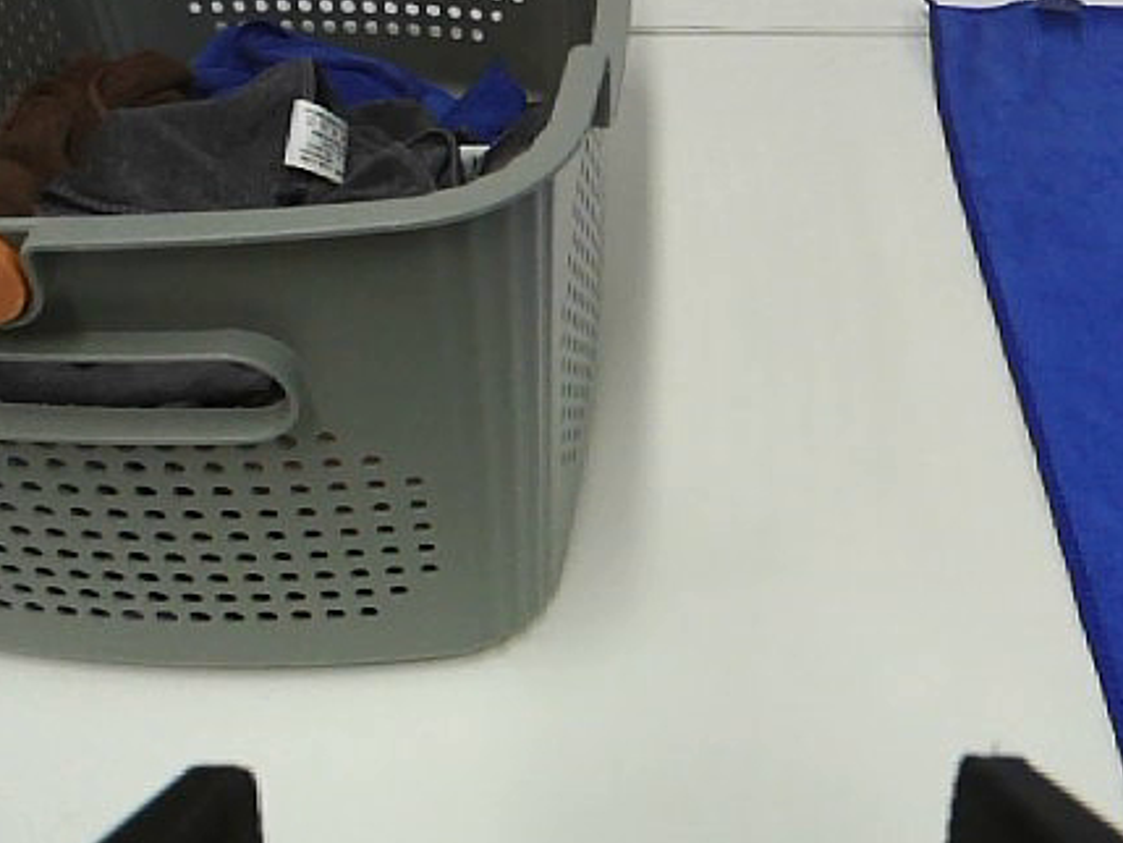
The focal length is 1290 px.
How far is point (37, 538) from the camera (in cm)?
36.7
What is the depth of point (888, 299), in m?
0.547
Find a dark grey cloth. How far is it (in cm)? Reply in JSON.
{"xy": [205, 153], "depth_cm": 49.5}
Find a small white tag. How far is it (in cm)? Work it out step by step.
Location: (318, 145)
Edge pixels: (313, 173), (324, 108)
Apparent size = √((324 - 313)² + (173 - 108)²) = 66 px
Actual size ≈ 2.6 cm
Depth = focal length · actual size / apparent size = 1290 · 2.6 / 66 = 50.8 cm
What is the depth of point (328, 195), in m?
0.503
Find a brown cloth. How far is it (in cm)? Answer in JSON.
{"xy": [61, 111], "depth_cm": 52.7}
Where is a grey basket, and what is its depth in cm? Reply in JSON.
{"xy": [380, 517], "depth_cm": 36.1}
